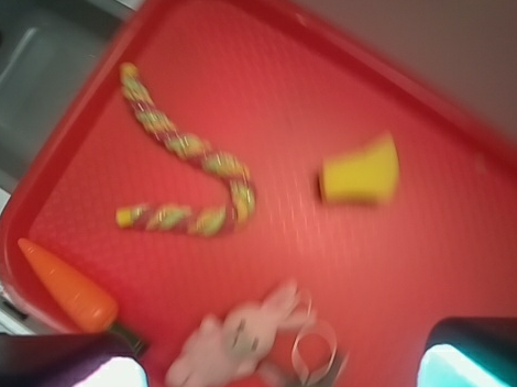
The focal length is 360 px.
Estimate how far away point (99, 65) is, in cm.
26.5
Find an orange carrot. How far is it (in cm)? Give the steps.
Pixel: (90, 307)
Edge pixels: (51, 296), (77, 270)
Size in the image = √((77 - 51)² + (296 - 270)²) = 37 px
Actual size ≈ 2.5 cm
Depth = focal length × actual size / size in the image = 360 × 2.5 / 37 = 24.3 cm
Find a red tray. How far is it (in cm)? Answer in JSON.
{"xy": [484, 233], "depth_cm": 27.8}
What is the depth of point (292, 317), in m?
0.259
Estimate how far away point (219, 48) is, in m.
0.283
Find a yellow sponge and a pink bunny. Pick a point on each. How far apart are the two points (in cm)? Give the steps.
Yellow sponge: at (364, 176), depth ≈ 25.1 cm
Pink bunny: at (224, 352), depth ≈ 23.9 cm
Offset across the image ≈ 15.2 cm
Depth offset = 25.1 - 23.9 = 1.2 cm
Total distance = √(offset across the image² + depth offset²) = √(15.2² + 1.2²) = 15.2 cm
